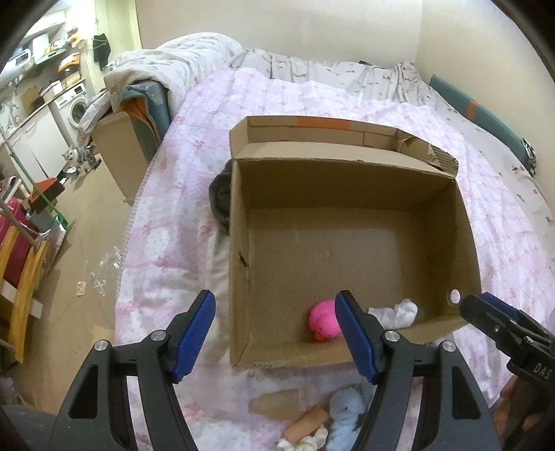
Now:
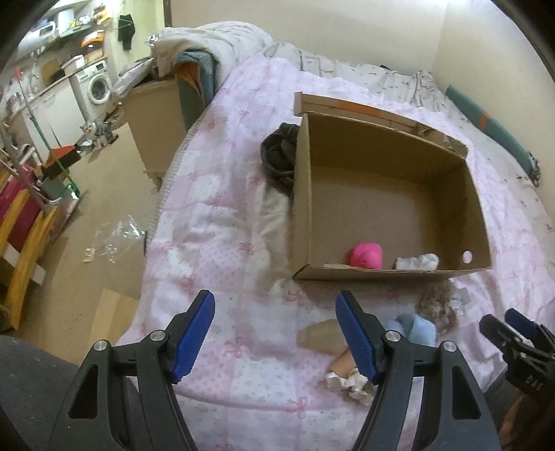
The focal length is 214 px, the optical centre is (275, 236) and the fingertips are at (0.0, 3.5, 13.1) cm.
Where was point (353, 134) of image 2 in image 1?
[302, 173]
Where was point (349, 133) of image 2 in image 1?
[297, 174]
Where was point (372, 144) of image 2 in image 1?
[331, 181]
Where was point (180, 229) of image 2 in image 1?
[138, 291]
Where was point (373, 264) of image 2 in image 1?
[330, 332]
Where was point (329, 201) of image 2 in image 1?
[282, 253]
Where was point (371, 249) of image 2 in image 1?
[329, 313]
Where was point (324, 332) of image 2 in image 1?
[277, 402]
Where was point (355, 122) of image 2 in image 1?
[299, 161]
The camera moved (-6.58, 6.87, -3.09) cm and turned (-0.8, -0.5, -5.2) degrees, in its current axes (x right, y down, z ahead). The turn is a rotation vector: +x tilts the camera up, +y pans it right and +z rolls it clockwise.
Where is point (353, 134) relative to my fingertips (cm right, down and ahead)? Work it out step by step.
Match in image 1: (302, 173)
Lens distortion: too large to triangulate
Depth by eye ≈ 24.4 cm
Right of the camera ≈ 10.3 cm
Down from the camera ≈ -13.4 cm
Offset = (right, down, depth) − fingertips = (10.3, -13.4, 24.4) − (0.0, 3.5, 13.1) = (10.3, -16.9, 11.3) cm
Between the fingers? no
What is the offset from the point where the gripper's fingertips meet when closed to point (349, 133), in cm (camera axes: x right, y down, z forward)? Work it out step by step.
Match in image 1: (297, 174)
Lens distortion: too large to triangulate
Depth by eye ≈ 24.5 cm
Right of the camera ≈ 9.8 cm
Down from the camera ≈ -13.4 cm
Offset = (right, down, depth) − fingertips = (9.8, -13.4, 24.5) − (0.0, 3.5, 13.1) = (9.8, -16.9, 11.4) cm
Between the fingers? no
